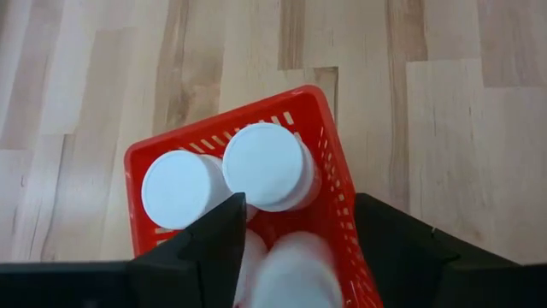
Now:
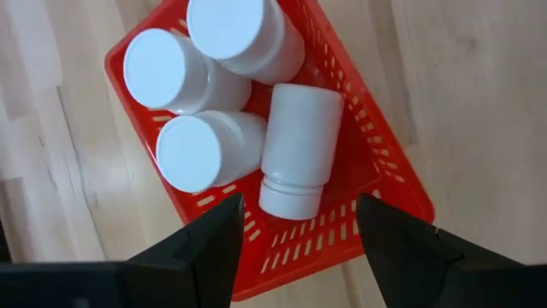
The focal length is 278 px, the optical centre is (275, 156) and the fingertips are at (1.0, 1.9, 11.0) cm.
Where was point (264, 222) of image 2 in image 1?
out of view
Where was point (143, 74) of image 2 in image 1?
[161, 190]
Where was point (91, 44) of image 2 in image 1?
[117, 113]
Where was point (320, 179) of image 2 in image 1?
out of view
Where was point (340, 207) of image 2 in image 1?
out of view
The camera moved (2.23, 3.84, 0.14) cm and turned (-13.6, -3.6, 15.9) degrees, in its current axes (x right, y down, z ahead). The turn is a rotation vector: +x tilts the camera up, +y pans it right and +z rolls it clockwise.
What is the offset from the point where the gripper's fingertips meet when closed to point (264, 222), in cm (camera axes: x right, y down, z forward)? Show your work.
Same point in image 1: out of view, so can't triangulate
Estimated depth ≈ 19.5 cm
Right of the camera = (x − centre x) × depth ÷ focal length = (264 − 275) × 19.5 ÷ 278 = -0.8 cm
Down from the camera = (y − centre y) × depth ÷ focal length = (222 − 156) × 19.5 ÷ 278 = 4.6 cm
Offset = (right, down, depth) − fingertips = (-0.8, 4.6, 19.5) − (1.0, 1.9, 11.0) = (-1.8, 2.7, 8.5) cm
If I closed now, would that point be between the fingertips? no
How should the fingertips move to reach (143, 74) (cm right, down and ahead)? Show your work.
Same point in image 1: (161, 190)
Lens distortion: small
Without the rotation = (161, 190) rotated by (13.6, 3.6, -15.9) degrees = (186, 151)
Disparity in y = 151 − 74 = 77 px
Pixels from centre = 151 − 156 = -5 px
Depth = (focal length × move down − pixels from centre × move ahead) ÷ disparity = (278 × 3.84 − (-5) × 0.14) ÷ 77 = (1067.52 − (-0.7)) ÷ 77 = 1068.22 ÷ 77 = 13.9 cm
Right of the camera = (x − centre x) × depth ÷ focal length = (143 − 275) × 13.9 ÷ 278 = -6.6 cm
Down from the camera = (y − centre y) × depth ÷ focal length = (74 − 156) × 13.9 ÷ 278 = -4.1 cm
Offset = (right, down, depth) − fingertips = (-6.6, -4.1, 13.9) − (1.0, 1.9, 11.0) = (-7.6, -6.0, 2.9) cm
If I closed now, would that point be between the fingertips? no
